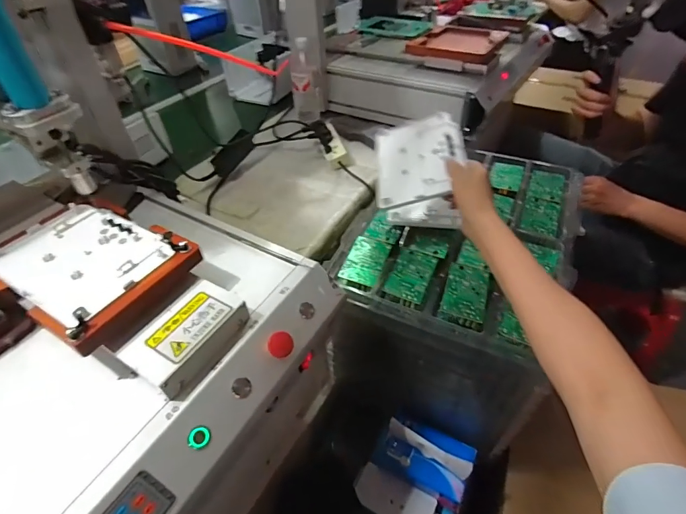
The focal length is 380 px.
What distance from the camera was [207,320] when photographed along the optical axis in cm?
41.1

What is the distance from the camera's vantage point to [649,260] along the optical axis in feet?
2.993

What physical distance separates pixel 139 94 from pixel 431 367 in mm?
1368

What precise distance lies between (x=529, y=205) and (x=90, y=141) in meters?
0.790

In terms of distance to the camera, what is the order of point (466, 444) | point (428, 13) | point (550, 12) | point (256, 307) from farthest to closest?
point (550, 12), point (428, 13), point (466, 444), point (256, 307)

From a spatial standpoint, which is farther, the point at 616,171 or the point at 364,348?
the point at 616,171

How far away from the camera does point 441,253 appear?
631 mm

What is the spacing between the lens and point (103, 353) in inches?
15.63

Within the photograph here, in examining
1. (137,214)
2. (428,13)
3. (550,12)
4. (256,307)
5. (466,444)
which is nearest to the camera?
(256,307)

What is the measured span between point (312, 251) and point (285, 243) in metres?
0.058

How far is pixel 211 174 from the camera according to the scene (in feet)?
2.910

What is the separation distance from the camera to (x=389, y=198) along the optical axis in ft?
1.946

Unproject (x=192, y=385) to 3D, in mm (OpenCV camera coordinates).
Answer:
(-154, 132, 392)

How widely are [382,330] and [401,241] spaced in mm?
164

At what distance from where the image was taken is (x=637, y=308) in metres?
1.009

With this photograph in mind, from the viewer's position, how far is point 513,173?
2.585 feet

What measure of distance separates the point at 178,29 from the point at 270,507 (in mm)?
1540

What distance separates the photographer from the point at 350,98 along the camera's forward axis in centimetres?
102.9

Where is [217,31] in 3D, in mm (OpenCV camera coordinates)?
(-587, -1058, 1794)

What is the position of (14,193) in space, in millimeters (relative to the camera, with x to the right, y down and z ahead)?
(-509, -98, 594)

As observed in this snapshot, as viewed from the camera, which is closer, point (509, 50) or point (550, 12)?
point (509, 50)

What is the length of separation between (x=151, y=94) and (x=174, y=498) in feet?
4.706

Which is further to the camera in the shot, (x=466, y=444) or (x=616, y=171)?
(x=616, y=171)
